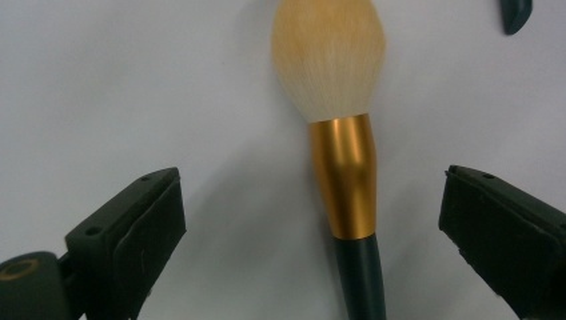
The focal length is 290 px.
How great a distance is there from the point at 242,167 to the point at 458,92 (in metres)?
0.10

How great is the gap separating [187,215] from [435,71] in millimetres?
126

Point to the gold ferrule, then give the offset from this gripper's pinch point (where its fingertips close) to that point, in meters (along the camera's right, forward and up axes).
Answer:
[343,178], offset (0.012, -0.012, 0.001)

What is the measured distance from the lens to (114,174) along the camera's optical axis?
0.413 ft

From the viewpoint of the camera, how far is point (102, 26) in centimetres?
12.4

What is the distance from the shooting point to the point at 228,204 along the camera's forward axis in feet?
0.42

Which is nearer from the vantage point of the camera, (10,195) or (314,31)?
(314,31)

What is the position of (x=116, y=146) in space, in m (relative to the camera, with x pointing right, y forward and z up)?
(-0.073, 0.125, 0.006)

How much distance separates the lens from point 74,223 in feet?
0.41

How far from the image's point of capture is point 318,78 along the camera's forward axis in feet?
0.30

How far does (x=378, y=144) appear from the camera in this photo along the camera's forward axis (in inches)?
5.01

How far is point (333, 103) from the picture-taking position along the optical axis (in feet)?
0.31

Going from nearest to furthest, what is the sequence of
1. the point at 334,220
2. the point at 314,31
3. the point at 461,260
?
the point at 314,31 → the point at 334,220 → the point at 461,260

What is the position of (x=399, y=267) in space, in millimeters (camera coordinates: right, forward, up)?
(52, 129, -48)

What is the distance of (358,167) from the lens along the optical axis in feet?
0.33

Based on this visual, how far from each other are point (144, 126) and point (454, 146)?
0.448 feet

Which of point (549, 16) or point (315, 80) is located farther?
point (549, 16)

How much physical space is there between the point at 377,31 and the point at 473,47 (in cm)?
6.5
